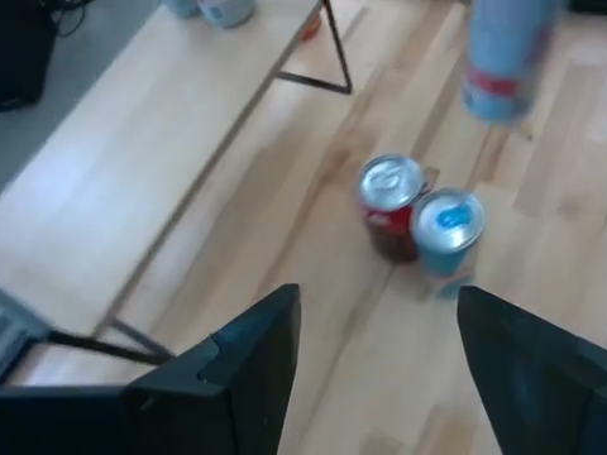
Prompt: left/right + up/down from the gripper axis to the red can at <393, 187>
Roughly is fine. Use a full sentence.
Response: The sideways and vertical offset from the gripper's axis to the red can at <393, 187> is 3 cm right and 3 cm down.

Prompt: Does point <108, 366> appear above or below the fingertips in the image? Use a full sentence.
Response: Point <108, 366> appears below the fingertips in the image.

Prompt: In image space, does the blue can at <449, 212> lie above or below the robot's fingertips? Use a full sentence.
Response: In the image, the blue can at <449, 212> is above the robot's fingertips.

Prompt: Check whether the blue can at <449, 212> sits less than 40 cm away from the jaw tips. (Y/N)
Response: Y

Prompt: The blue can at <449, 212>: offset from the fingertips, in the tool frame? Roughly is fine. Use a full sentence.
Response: In the end effector's own frame, reaching the blue can at <449, 212> takes a move of 7 cm right, 4 cm down and 20 cm forward.

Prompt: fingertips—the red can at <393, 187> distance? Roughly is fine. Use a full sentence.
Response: The Euclidean distance from the gripper fingertips to the red can at <393, 187> is 24 cm.

